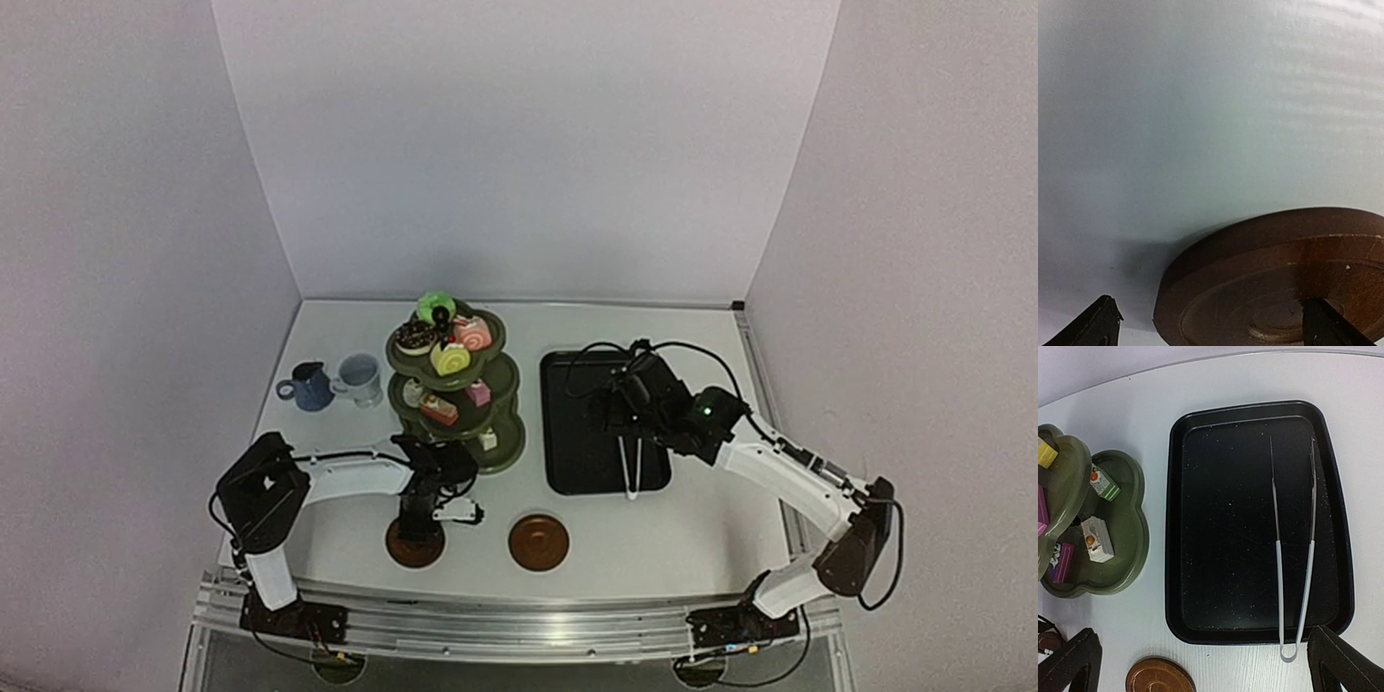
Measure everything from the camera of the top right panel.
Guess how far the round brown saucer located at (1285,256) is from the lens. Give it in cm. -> Maybe 6.8 centimetres.
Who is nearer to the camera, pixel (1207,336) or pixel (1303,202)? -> That would be pixel (1303,202).
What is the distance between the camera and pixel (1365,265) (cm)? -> Close to 7.3 centimetres.
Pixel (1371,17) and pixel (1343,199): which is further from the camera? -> Pixel (1343,199) is farther.
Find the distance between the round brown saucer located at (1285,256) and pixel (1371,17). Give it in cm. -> Straight line: 6.1 centimetres.
